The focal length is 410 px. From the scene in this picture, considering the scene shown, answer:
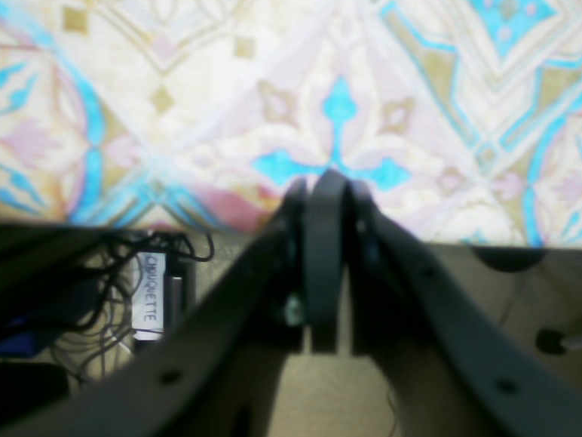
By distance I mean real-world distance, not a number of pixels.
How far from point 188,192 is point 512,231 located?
132mm

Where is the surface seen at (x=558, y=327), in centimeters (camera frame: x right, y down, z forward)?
(68.7, 28.1, 98.6)

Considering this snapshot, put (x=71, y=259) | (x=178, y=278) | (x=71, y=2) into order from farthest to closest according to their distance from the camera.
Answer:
(x=178, y=278) → (x=71, y=259) → (x=71, y=2)

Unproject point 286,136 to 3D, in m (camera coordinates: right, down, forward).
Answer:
(-0.001, -0.030, 0.154)

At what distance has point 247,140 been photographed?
15.3 centimetres

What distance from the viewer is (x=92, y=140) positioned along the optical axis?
148 millimetres

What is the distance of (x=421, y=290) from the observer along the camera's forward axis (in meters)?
0.073

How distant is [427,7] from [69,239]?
353mm

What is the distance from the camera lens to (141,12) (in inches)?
5.60

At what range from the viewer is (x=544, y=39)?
6.10 inches

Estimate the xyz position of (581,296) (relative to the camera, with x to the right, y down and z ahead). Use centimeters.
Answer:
(74.4, 20.0, 97.7)

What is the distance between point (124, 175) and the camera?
151mm

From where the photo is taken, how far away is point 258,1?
5.73 inches

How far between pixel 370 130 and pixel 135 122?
3.28 inches

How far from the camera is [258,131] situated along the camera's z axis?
0.153 metres

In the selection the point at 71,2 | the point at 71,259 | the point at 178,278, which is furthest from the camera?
the point at 178,278

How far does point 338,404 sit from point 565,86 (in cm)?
94.2

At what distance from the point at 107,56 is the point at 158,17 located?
0.021 metres

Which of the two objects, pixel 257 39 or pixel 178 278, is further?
pixel 178 278

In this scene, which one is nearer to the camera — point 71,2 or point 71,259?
point 71,2

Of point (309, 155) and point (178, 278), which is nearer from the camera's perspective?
point (309, 155)

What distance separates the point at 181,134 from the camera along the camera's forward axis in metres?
0.150

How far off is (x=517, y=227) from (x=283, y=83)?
113 millimetres
